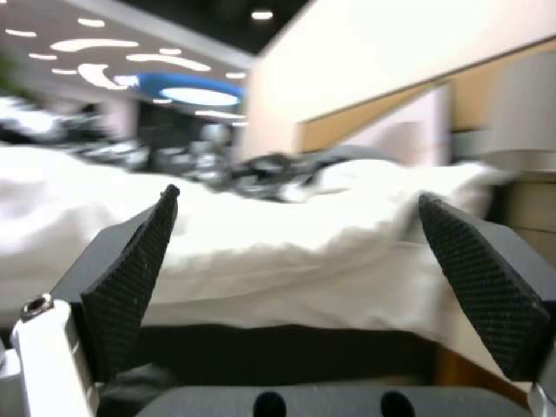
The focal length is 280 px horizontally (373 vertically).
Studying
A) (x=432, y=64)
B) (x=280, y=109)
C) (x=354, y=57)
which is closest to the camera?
(x=432, y=64)

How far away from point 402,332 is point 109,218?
0.833m

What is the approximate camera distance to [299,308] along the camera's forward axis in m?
0.707

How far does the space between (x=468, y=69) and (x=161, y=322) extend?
52.72 inches

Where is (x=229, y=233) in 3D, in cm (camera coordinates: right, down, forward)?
(-10.3, 3.6, 61.1)

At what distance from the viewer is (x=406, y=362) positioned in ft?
2.941

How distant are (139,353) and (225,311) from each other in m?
0.193

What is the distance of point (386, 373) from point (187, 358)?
23.89 inches

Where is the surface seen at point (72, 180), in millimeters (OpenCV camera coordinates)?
(-373, -43, 507)

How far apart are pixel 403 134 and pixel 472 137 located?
0.297m

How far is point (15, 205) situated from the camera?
0.472 meters

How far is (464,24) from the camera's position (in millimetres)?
1206

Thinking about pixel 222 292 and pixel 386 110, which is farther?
pixel 386 110

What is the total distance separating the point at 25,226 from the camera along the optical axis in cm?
46.8

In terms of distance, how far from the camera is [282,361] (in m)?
0.733

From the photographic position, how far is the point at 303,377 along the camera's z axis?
0.759 m

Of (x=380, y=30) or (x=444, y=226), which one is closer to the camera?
(x=444, y=226)

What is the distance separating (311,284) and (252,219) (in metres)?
0.197

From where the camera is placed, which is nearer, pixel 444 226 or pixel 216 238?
pixel 444 226

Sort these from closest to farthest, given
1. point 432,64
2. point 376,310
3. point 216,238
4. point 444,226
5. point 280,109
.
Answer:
point 444,226 → point 216,238 → point 376,310 → point 432,64 → point 280,109

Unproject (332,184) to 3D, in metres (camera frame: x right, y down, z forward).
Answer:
(0.190, -0.070, 0.974)

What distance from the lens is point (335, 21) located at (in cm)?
213.2

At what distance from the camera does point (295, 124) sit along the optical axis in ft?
8.110
